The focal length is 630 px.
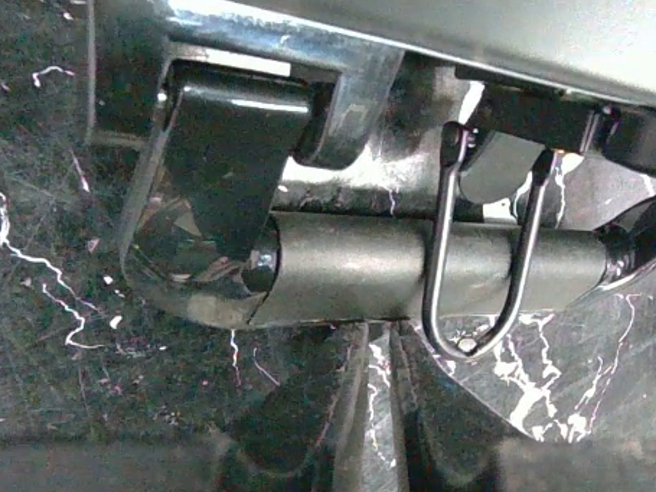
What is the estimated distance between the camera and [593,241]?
0.151 m

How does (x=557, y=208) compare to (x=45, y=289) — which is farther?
(x=557, y=208)

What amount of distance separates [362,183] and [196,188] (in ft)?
0.183

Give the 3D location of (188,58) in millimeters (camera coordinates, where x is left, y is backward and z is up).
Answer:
(16, -72, 21)

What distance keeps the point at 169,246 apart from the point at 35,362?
45 millimetres

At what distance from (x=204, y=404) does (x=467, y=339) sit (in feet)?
0.236

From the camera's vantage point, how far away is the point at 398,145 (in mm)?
136

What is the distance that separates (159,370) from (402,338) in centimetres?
5.1

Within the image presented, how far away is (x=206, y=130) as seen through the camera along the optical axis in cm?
7.9

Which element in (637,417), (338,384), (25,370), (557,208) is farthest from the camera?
(637,417)

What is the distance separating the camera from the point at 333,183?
0.435ft

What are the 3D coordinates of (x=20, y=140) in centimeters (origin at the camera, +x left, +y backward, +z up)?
(4.9, -10.5, 1.7)

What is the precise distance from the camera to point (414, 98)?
0.438ft

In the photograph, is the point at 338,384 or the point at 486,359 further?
the point at 486,359

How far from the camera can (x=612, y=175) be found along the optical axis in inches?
6.71

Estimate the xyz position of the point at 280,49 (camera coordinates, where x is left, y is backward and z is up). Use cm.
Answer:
(0.5, -7.2, 2.2)

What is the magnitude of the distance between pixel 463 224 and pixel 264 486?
0.100m

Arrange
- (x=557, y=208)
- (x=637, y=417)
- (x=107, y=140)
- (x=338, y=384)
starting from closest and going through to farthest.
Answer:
(x=107, y=140)
(x=338, y=384)
(x=557, y=208)
(x=637, y=417)

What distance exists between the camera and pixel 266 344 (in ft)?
0.465

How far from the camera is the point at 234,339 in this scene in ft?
0.450

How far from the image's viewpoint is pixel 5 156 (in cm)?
10.5

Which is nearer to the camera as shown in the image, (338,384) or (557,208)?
(338,384)

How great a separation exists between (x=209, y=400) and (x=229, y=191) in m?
0.067
